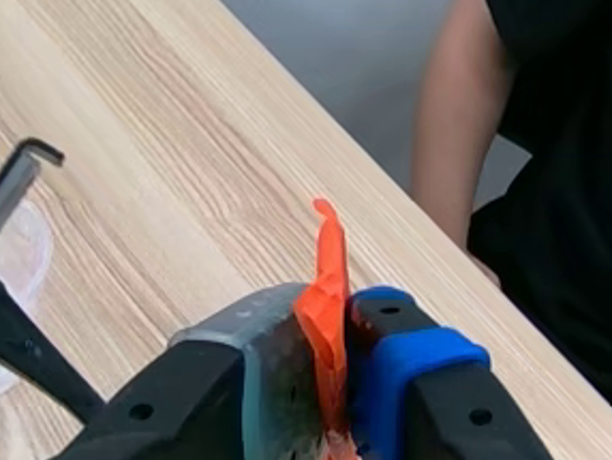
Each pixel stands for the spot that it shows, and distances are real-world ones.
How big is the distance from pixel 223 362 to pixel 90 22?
61.5 cm

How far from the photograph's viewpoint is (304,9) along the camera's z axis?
0.964 m

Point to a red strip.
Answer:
[330, 328]

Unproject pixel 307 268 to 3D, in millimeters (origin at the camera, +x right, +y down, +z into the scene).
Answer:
(2, 26, 552)

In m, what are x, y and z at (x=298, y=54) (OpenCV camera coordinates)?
(-0.006, -0.203, 1.007)

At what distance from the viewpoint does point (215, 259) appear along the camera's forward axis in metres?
0.542

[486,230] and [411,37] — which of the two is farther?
[411,37]

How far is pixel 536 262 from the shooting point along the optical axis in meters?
0.719

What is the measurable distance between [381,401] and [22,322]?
187mm

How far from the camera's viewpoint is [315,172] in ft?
2.013

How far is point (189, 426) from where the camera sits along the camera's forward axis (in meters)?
0.089

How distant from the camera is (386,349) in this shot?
10.7 cm

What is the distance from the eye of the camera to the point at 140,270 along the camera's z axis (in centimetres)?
52.6

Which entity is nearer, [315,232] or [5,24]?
[315,232]

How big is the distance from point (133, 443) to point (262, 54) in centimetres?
62.9

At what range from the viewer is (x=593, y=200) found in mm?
689

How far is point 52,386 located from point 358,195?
0.364m
